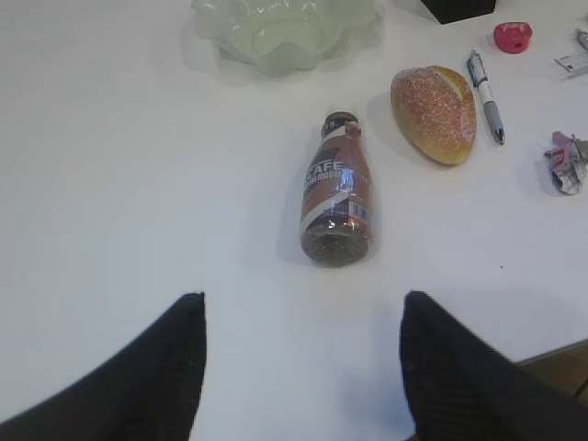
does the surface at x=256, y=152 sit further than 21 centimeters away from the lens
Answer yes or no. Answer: Yes.
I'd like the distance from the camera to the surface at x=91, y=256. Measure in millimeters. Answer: 403 millimeters.
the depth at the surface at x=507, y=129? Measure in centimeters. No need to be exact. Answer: 45 centimeters.
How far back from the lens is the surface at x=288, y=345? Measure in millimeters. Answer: 340 millimeters.
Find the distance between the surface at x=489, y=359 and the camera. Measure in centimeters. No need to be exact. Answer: 8 centimeters.
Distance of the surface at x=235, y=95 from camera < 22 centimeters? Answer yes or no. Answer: No.
